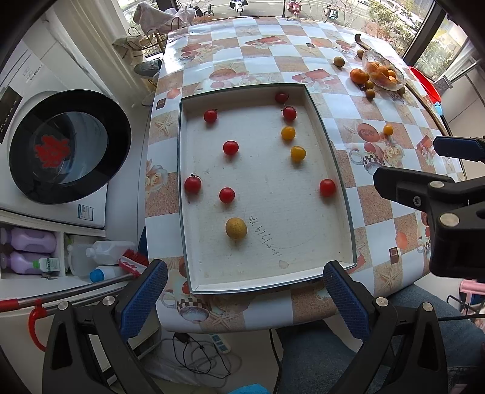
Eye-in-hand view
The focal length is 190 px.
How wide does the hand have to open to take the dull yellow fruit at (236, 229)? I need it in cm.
2.5 cm
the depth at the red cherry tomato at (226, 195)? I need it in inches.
9.3 in
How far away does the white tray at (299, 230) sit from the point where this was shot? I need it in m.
0.238 m
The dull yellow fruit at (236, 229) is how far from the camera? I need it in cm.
21.9 cm
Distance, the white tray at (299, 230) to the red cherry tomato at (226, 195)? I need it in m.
0.105 m
